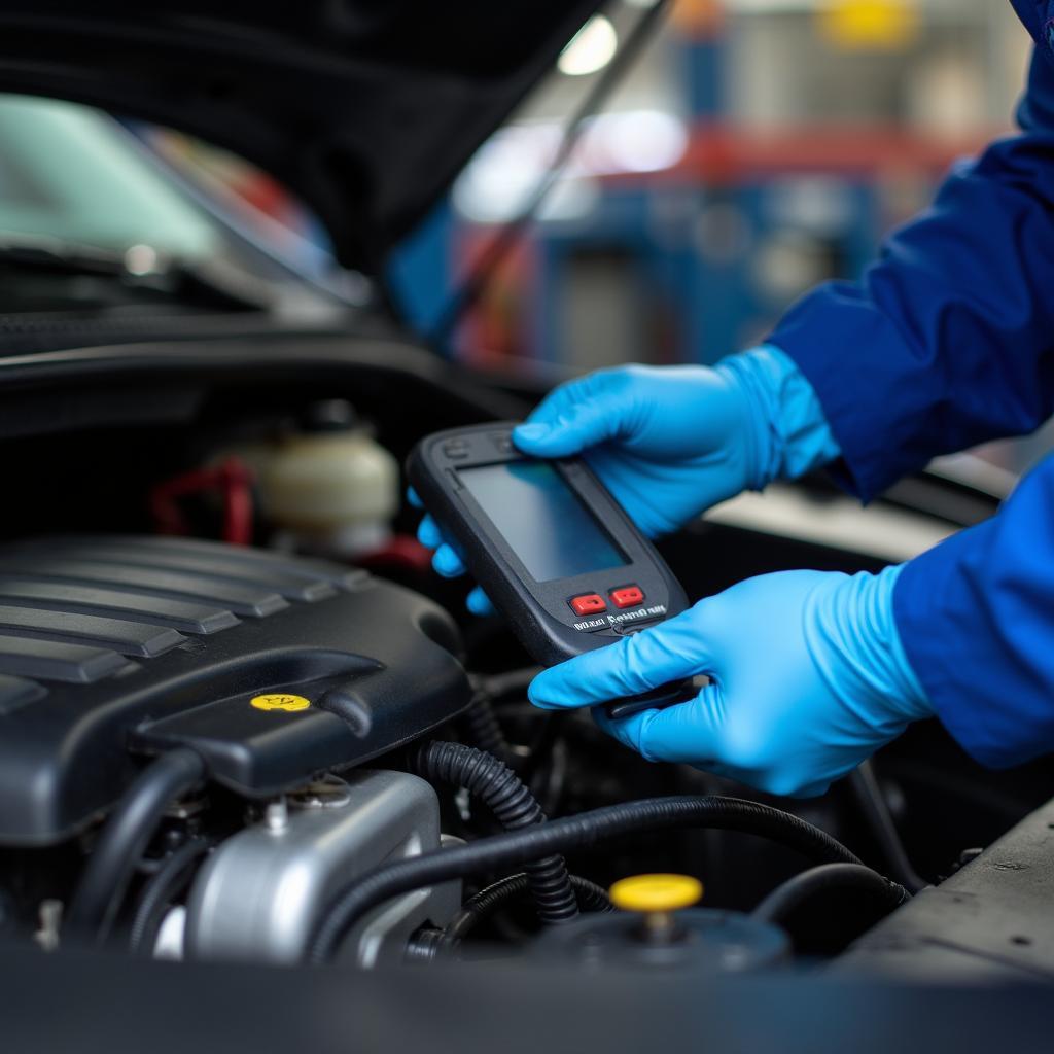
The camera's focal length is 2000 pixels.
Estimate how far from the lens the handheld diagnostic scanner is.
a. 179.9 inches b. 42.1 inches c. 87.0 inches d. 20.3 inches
b. 42.1 inches
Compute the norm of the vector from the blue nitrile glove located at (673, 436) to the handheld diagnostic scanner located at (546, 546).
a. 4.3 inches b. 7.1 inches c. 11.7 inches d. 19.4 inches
b. 7.1 inches
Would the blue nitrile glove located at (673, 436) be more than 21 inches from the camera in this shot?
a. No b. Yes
b. Yes
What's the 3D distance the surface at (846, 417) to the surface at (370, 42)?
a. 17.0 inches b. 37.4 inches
a. 17.0 inches
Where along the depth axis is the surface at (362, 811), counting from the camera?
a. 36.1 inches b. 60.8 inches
a. 36.1 inches
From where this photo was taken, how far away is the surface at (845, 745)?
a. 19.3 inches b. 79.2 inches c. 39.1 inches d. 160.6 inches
c. 39.1 inches
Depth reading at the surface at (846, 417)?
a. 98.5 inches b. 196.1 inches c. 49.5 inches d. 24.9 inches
c. 49.5 inches
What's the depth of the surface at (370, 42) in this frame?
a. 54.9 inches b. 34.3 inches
a. 54.9 inches
